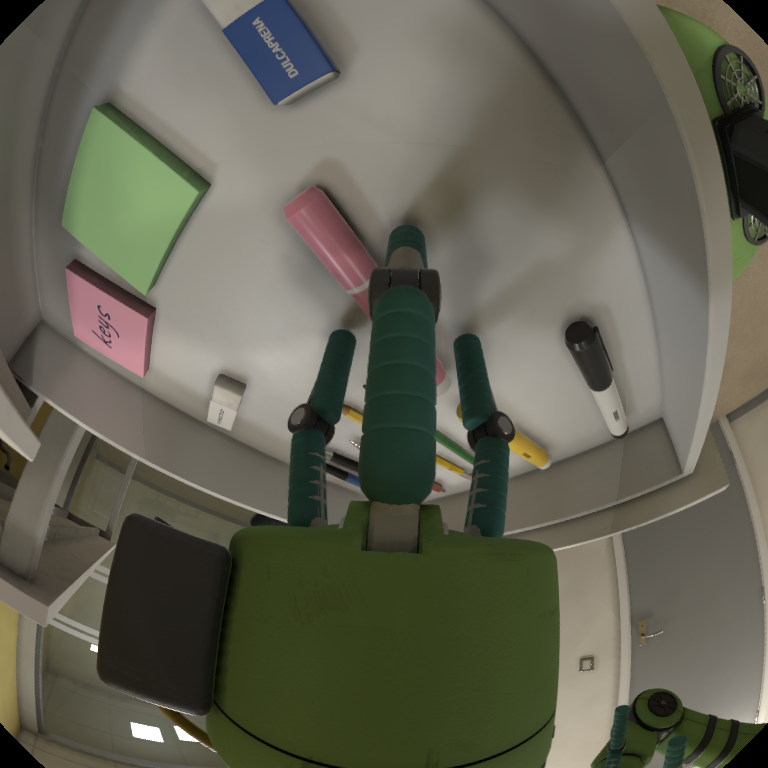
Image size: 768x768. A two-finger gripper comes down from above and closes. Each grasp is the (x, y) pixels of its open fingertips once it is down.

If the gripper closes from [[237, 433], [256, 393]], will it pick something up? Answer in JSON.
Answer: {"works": false, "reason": "slips"}

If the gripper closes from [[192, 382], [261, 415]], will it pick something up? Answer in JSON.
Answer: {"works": true}

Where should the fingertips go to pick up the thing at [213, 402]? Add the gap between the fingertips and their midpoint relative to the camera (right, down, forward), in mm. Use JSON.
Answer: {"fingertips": [[200, 389], [252, 411]], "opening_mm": 45, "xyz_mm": [-120, 13, 214]}

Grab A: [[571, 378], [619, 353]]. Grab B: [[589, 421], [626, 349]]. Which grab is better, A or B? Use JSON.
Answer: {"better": "A", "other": "blocked"}

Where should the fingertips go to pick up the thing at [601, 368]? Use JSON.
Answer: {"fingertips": [[579, 398], [625, 375]]}

